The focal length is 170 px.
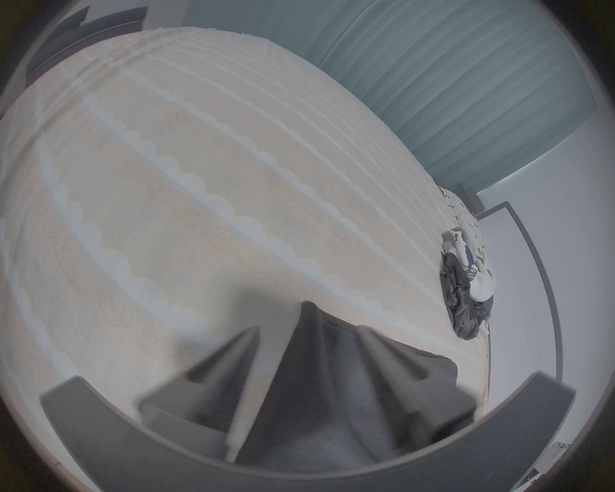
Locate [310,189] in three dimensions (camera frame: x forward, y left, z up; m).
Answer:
(0.172, -0.004, 0.060)

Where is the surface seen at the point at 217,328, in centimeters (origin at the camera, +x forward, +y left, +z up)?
(8.5, 5.2, -4.8)

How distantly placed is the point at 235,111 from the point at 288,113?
9.4 centimetres

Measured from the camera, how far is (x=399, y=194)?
0.335 meters

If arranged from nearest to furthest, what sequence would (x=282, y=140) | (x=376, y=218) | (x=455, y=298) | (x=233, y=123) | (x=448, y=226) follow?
(x=233, y=123) → (x=282, y=140) → (x=376, y=218) → (x=455, y=298) → (x=448, y=226)

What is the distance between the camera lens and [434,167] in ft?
3.698

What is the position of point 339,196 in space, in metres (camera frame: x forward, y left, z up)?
(0.196, -0.039, 0.061)

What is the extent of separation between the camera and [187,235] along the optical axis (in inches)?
3.70

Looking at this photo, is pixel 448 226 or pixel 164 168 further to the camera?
pixel 448 226

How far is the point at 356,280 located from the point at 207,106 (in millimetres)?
256

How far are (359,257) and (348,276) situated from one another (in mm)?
31

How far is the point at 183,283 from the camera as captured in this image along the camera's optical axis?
0.273 feet

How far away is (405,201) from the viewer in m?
0.340

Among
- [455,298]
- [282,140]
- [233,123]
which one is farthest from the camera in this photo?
[455,298]

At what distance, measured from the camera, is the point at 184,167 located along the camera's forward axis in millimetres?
106

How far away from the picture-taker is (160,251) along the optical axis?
0.266 feet

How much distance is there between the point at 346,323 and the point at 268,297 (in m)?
0.068

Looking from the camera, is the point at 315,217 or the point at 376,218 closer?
the point at 315,217

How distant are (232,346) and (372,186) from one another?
0.289 metres

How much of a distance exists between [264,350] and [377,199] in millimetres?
258

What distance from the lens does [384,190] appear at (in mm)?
291

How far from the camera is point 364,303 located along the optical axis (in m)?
0.155
